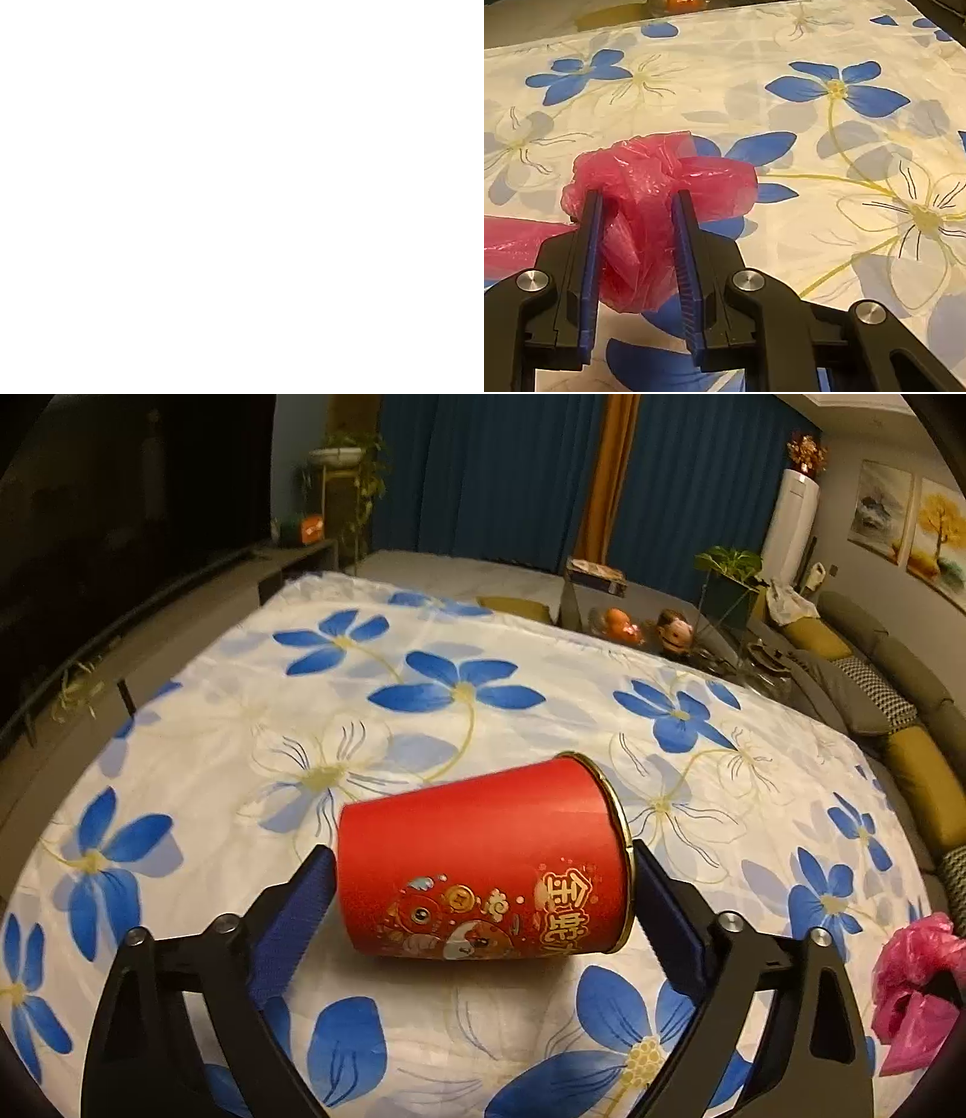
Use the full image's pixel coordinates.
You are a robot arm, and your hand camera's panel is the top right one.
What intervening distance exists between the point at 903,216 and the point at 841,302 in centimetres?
6.6

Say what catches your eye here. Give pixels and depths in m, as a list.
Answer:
- pink plastic bag (640,197): 0.116 m
- flowered sheet (867,152): 0.255 m

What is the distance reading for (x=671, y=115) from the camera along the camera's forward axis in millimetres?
297

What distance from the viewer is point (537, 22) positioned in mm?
2150

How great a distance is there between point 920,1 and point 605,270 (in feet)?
5.896

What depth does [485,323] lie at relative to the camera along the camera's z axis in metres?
0.062

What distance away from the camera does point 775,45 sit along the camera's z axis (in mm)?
362

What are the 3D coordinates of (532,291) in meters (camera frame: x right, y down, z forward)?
(-0.036, 0.020, 0.071)

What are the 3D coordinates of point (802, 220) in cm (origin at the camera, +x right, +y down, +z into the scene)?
(4.4, 1.5, 22.4)

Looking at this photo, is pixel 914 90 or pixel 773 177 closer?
pixel 773 177

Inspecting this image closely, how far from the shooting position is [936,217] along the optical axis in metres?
0.215

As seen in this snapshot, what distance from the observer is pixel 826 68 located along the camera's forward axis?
32.8cm

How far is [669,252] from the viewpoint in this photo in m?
0.117

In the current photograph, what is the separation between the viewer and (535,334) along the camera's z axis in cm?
6.6

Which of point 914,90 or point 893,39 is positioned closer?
point 914,90

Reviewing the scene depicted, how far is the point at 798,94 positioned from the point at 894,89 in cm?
8.2

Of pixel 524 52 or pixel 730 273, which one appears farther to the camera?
pixel 524 52

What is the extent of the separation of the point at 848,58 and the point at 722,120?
14.0 cm
